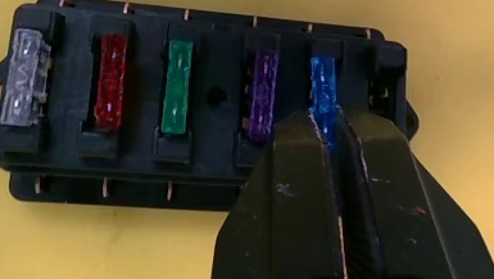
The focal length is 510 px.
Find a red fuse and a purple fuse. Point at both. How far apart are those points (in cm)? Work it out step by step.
Red fuse: at (114, 43), depth ≈ 11.3 cm
Purple fuse: at (259, 126), depth ≈ 11.5 cm
Offset across the image ≈ 3.8 cm
Depth offset = 11.5 − 11.3 = 0.2 cm
Straight-line distance = √(offset across the image² + depth offset²) = √(3.8² + 0.2²) = 3.8 cm
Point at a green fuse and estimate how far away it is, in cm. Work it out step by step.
Location: (180, 52)
Edges: (173, 134), (180, 39)
Size in pixels = √((180 − 173)² + (134 − 39)²) = 95 px
Physical size ≈ 2.2 cm
Distance from the camera = focal length × physical size ÷ size in pixels = 510 × 2.2 ÷ 95 = 11.8 cm
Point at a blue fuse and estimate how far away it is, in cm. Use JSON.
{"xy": [325, 84], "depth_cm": 11.0}
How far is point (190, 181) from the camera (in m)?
0.115
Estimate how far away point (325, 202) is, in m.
0.067
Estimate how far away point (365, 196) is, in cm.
6.8
